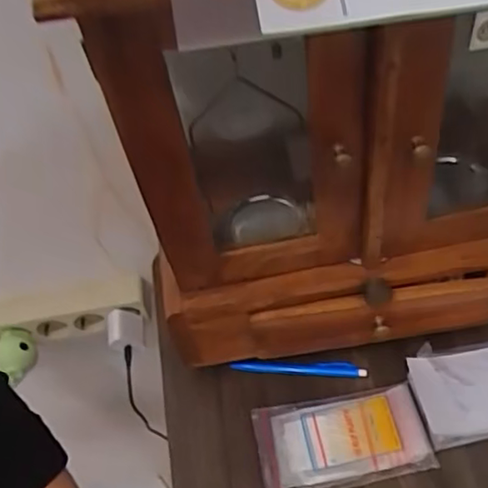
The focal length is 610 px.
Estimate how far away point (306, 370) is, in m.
0.618
